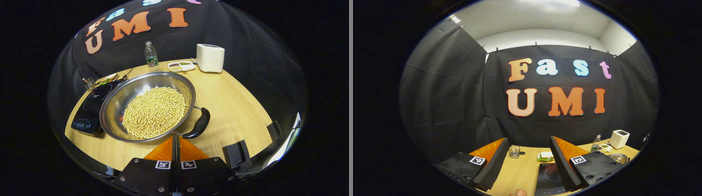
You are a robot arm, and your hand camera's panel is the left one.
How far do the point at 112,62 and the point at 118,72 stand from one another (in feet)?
0.635

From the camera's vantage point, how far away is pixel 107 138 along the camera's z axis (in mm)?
181

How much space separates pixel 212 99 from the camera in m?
0.267

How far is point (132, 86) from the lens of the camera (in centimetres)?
28.6

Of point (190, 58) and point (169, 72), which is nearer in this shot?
point (169, 72)

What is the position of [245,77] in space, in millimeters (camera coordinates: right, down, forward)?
(645, -237, 570)

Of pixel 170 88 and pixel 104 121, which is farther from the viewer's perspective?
pixel 170 88

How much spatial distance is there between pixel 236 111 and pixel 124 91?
0.378 m

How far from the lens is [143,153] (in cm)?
15.5

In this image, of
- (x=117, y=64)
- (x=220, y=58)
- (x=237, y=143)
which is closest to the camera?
(x=237, y=143)

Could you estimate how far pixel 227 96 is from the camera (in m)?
0.269

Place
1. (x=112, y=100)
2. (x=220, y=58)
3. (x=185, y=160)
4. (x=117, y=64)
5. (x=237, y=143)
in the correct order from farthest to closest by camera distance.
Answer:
(x=117, y=64), (x=220, y=58), (x=112, y=100), (x=237, y=143), (x=185, y=160)

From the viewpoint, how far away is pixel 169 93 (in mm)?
271

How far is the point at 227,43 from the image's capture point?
54.9 cm

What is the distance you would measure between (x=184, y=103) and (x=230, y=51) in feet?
2.797

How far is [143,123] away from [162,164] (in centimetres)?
16.2

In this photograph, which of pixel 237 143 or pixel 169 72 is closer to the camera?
pixel 237 143

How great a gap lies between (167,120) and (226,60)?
0.883 meters

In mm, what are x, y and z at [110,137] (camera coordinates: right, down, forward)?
(-196, 126, 187)

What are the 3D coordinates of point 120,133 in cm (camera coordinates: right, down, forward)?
(-13.1, 9.1, 16.4)

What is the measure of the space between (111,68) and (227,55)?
1.184m

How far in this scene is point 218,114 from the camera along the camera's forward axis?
222 mm

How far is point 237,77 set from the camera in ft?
2.191
